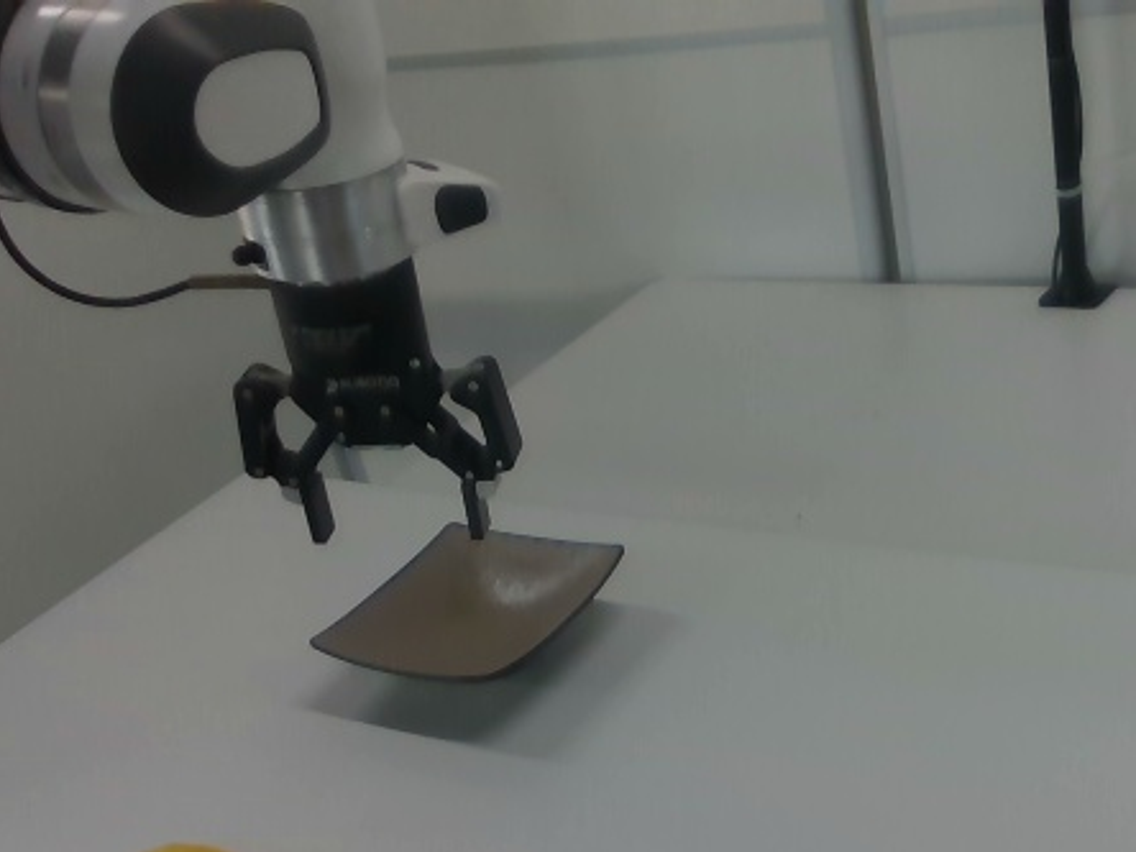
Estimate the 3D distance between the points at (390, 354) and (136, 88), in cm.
19.9
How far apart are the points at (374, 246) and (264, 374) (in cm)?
12.6
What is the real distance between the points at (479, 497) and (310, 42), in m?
0.263
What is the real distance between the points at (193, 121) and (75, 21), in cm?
6.8
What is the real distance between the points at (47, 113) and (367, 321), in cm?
18.2
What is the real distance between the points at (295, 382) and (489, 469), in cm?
11.4
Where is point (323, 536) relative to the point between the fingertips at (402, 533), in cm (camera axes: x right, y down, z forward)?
-4.4, 0.2, -0.7
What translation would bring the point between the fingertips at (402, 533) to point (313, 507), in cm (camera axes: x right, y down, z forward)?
-4.7, -1.4, -1.7
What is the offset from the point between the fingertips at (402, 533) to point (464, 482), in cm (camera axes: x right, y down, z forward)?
4.2, -2.7, -3.1
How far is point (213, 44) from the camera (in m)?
0.657
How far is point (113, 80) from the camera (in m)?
0.641
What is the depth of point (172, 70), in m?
0.646
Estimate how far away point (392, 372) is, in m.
0.835
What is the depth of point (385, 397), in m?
0.842
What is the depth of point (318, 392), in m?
0.846
